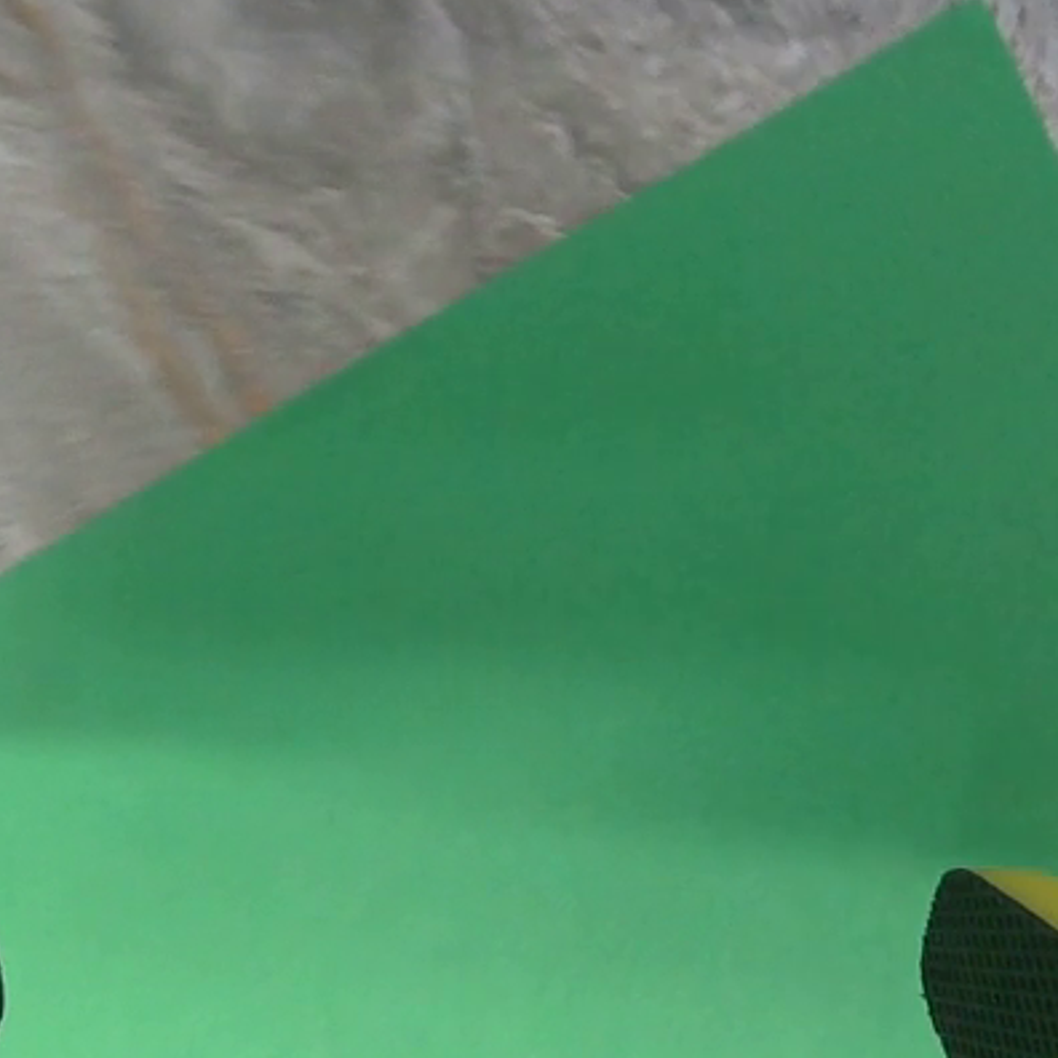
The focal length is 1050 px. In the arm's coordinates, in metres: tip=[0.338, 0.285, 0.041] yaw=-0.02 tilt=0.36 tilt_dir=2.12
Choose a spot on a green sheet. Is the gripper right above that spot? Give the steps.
Green sheet: at (605, 698)
Going straight down, the gripper lands at: (492, 838)
Offset right in the picture ≈ 0.012 m
Offset up in the picture ≈ 0.016 m
Picture right, in the arm's axes = (cos(yaw), sin(yaw)) = (cos(-0.02), sin(-0.02)) = (1.000, -0.020)
Picture up, in the arm's axes = (-sin(yaw), cos(yaw)) = (0.020, 1.000)
Move = offset right × picture right + offset up × picture up = 0.012 × (1.000, -0.020) + 0.016 × (0.020, 1.000) = (0.012, 0.016) m
New position = tip + move = (0.338, 0.285) + (0.012, 0.016) = (0.350, 0.301) m
Length of the move = √(0.012² + 0.016²) = 0.02000 m
Lined up (within 0.02 m)? 0.02000 ≥ 0.02, so no
